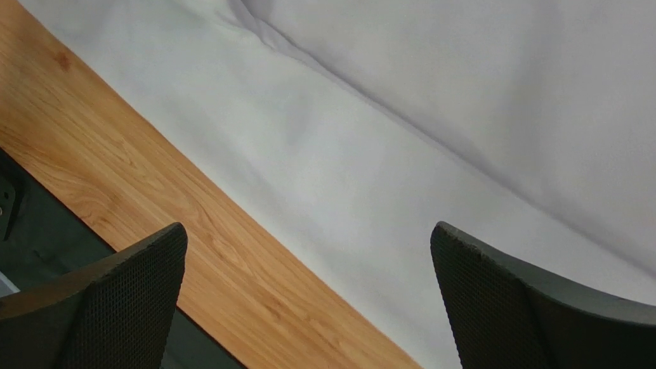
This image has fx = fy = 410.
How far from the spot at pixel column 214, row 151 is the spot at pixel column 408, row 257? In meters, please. ~0.149 m
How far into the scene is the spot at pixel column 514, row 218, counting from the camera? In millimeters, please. ~224 mm
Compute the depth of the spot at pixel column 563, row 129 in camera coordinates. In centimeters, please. ~20.7 cm
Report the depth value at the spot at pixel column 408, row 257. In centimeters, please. ~25.0 cm
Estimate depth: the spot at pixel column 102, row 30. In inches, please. ~11.6 in
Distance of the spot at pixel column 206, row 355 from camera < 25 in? yes
